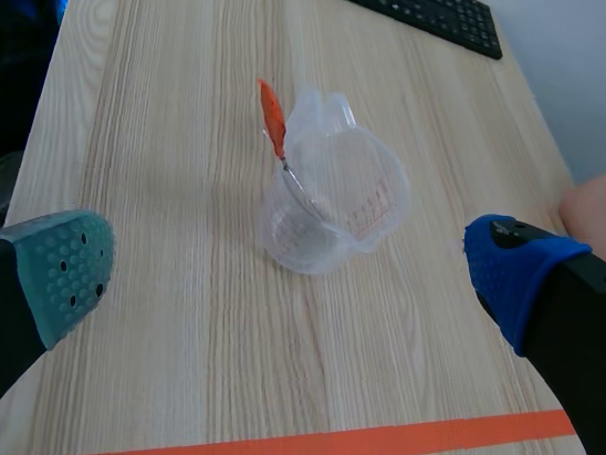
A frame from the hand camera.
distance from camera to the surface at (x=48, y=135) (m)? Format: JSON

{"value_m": 0.306}

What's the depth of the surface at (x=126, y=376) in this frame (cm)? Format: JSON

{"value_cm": 25.3}

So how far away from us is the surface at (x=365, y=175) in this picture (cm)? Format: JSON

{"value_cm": 31.9}

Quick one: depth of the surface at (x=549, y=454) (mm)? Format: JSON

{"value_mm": 331}

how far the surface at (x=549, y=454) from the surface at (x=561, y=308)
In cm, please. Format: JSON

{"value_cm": 33.4}

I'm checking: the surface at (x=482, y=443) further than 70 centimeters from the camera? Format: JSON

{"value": false}

